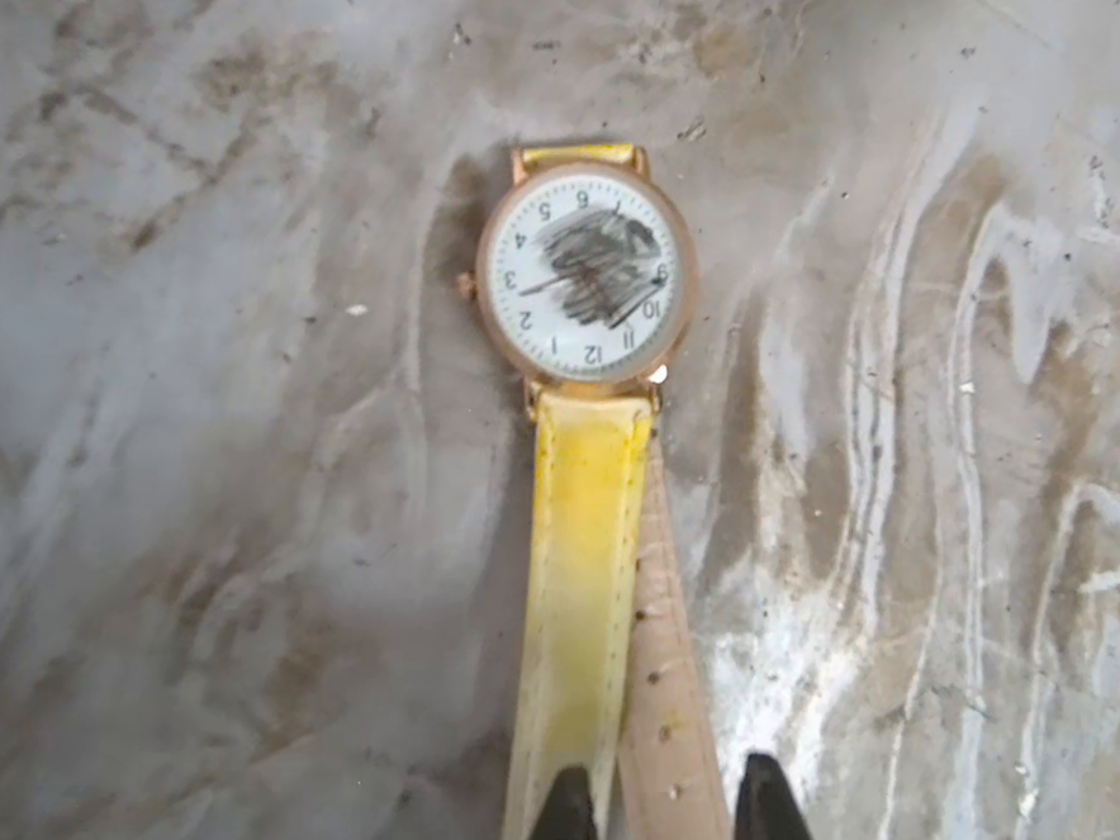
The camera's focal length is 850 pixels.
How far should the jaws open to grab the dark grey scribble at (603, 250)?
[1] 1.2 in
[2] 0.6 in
[2] 0.6 in

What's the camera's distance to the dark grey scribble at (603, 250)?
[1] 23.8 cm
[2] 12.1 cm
[2] 12.1 cm

